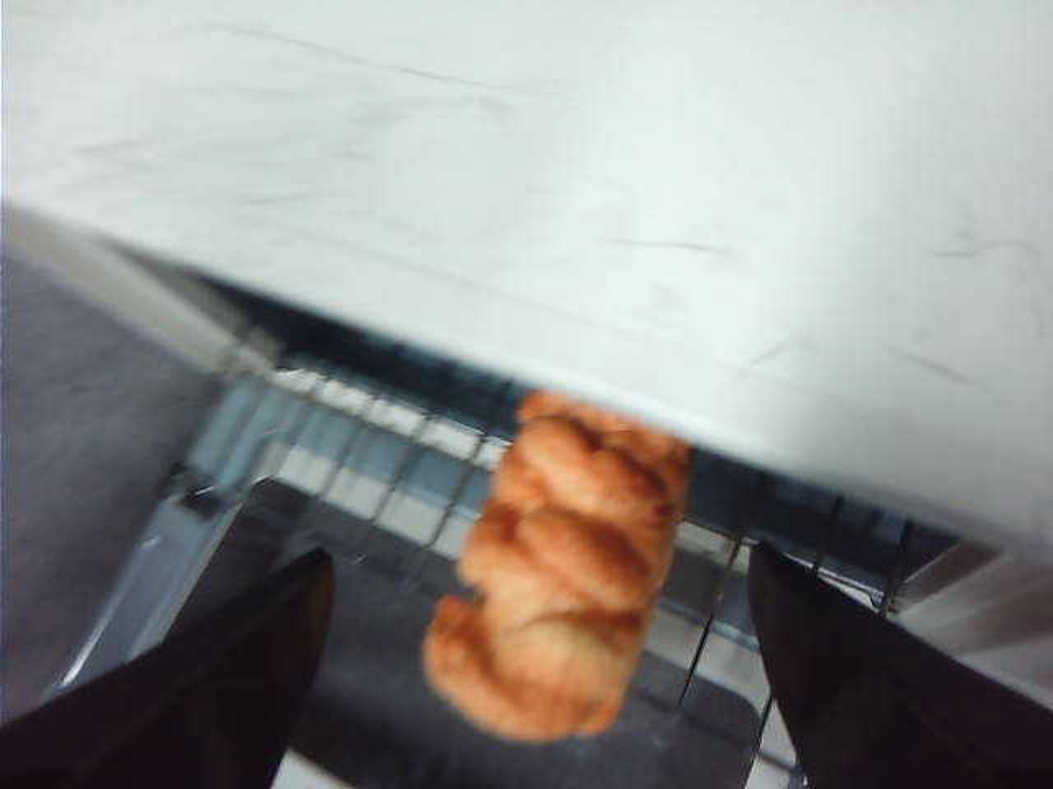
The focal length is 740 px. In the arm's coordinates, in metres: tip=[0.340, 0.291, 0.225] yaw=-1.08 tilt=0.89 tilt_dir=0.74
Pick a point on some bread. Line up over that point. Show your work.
Bread: at (568, 551)
Going straight down, the gripper lands at: (622, 640)
Gap right in the image: about -0.011 m
Gap up in the image: about 0.020 m
Image right, in the arm's axes = (cos(yaw), sin(yaw)) = (cos(-1.08), sin(-1.08)) = (0.471, -0.882)
Image up, in the arm's axes = (-sin(yaw), cos(yaw)) = (0.882, 0.471)
Move = gap right * image right + gap up * image up = -0.011 * (0.471, -0.882) + 0.020 * (0.882, 0.471) = (0.012, 0.019) m
Goal = tip + move = (0.340, 0.291) + (0.012, 0.019) = (0.352, 0.310) m
Distance to move = sqrt(0.012^2 + 0.019^2) = 0.022 m
Already lined up (within 0.02 m)? 0.022 >= 0.02, so no
